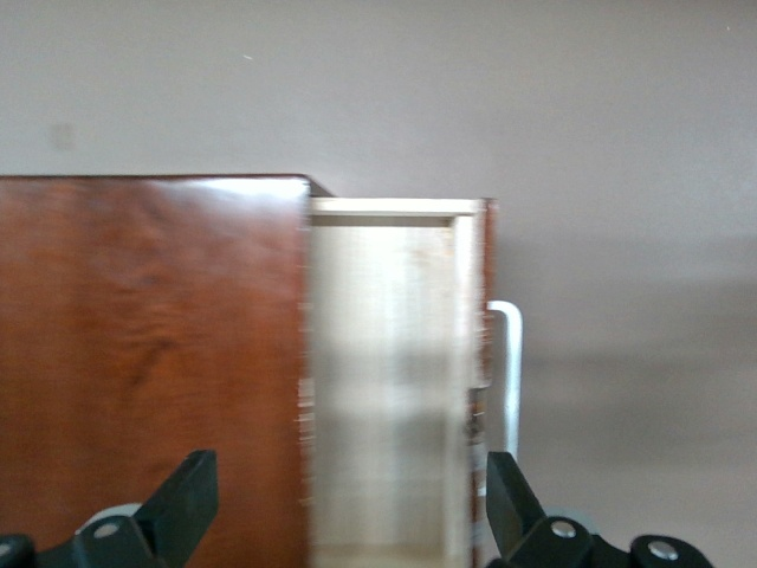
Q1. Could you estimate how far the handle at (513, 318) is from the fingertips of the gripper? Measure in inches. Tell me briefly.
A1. roughly 15.4 inches

